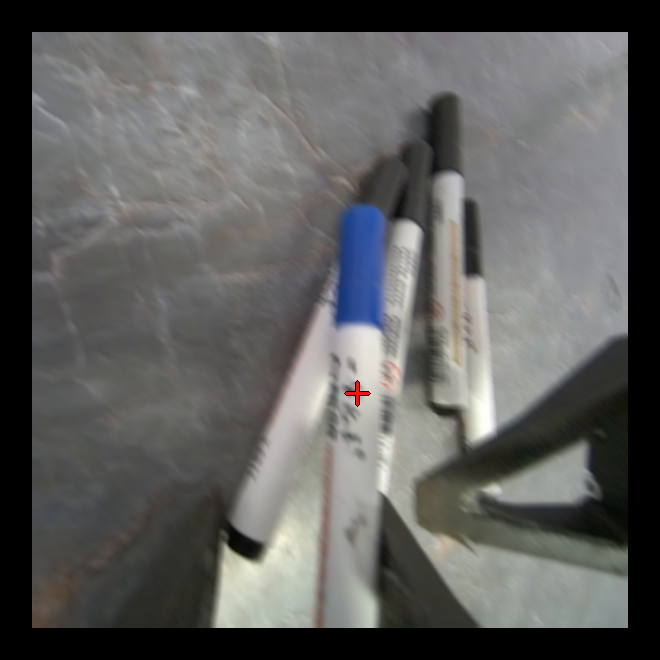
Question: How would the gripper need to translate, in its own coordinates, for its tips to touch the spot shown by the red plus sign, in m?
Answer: Right: 0.018 m, then up: 0.037 m, then forward: 0.005 m

